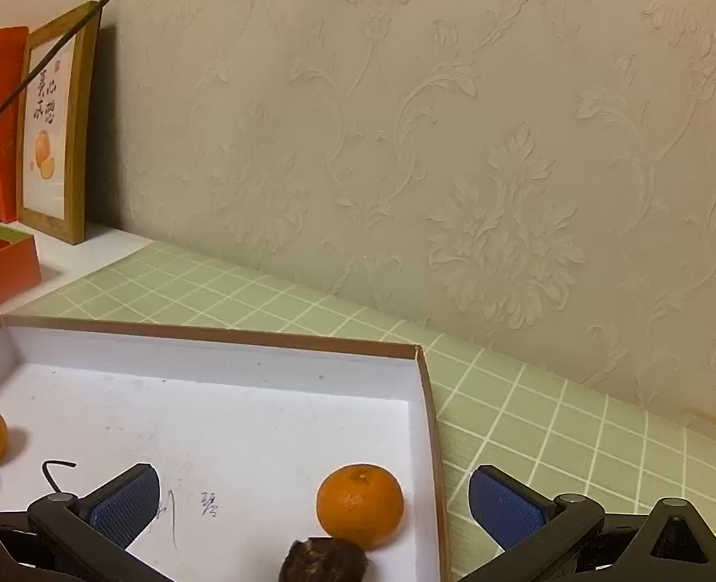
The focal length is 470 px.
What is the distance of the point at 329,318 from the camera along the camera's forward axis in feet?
1.326

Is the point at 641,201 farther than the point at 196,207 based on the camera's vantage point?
No

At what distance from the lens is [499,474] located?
0.120m

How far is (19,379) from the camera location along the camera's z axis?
0.297 m

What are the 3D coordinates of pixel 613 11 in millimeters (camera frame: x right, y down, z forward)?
(192, -212, 268)

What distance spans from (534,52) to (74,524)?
0.384m

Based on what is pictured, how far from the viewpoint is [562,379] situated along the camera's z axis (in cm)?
35.8

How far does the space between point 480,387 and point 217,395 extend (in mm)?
190

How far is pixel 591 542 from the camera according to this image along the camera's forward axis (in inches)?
2.93

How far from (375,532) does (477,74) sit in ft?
1.083

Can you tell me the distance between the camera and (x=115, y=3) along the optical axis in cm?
50.4

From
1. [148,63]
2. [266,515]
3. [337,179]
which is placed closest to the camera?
[266,515]

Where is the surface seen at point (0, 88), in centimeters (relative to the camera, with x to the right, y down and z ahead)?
(-59.2, -37.8, 58.9)

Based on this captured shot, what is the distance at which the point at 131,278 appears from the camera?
45.6cm

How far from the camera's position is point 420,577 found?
186 millimetres

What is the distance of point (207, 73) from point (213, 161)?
105mm

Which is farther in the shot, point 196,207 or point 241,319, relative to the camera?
point 196,207

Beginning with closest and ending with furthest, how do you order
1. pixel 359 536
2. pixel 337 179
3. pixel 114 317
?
pixel 359 536, pixel 114 317, pixel 337 179

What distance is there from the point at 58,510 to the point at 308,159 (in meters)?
0.412

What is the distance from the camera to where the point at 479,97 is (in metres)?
0.348

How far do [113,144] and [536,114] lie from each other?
0.556m

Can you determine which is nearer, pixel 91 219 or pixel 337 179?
pixel 337 179

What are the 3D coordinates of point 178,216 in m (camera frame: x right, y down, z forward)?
(-0.225, -0.099, 0.569)
